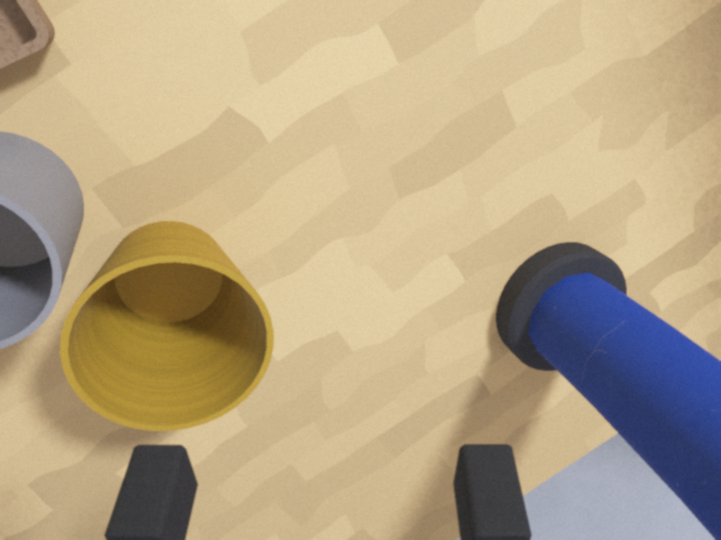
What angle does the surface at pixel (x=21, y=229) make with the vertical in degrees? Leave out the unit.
90
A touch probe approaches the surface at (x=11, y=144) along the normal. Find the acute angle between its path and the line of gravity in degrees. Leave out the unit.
90
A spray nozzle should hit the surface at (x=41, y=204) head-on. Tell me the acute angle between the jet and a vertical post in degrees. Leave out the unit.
90
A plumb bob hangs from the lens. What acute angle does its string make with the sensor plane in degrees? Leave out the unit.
60
